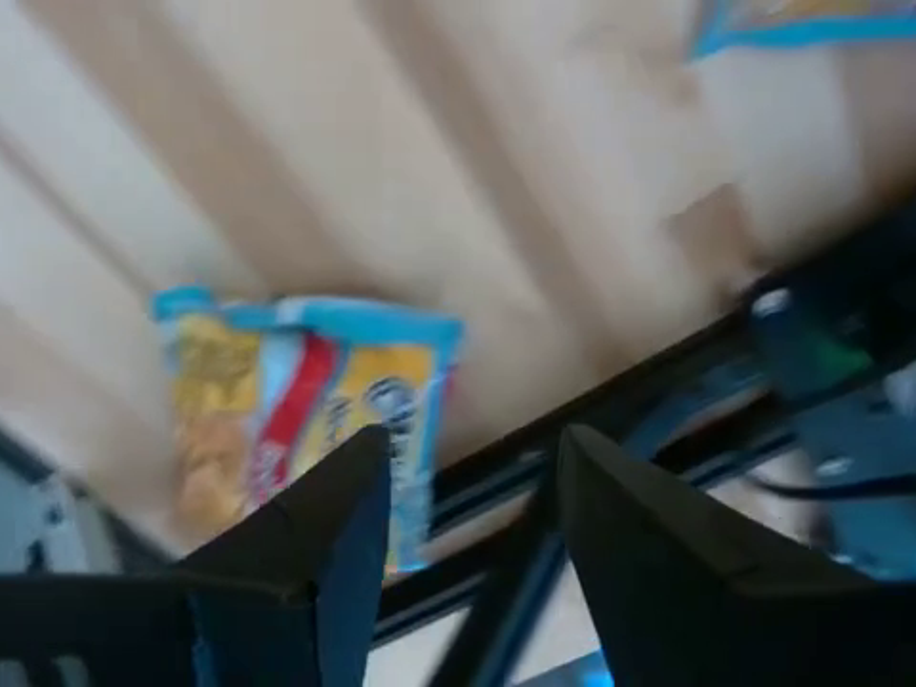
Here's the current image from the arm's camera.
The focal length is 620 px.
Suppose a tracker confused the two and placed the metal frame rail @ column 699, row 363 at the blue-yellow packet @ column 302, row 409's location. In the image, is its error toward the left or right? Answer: Left.
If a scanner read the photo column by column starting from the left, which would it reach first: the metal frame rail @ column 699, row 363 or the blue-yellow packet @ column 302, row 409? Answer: The blue-yellow packet.
